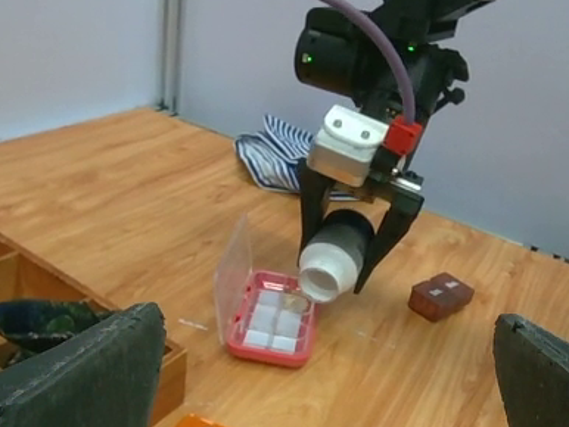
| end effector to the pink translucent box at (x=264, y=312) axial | 19.5 cm |
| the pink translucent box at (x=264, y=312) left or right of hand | left |
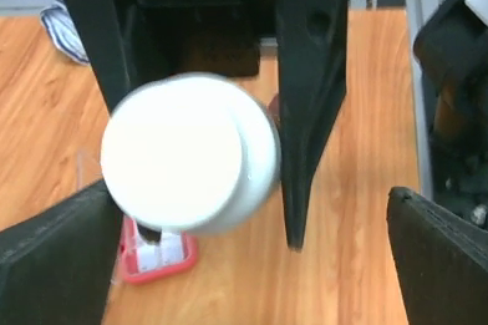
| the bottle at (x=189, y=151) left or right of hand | left |
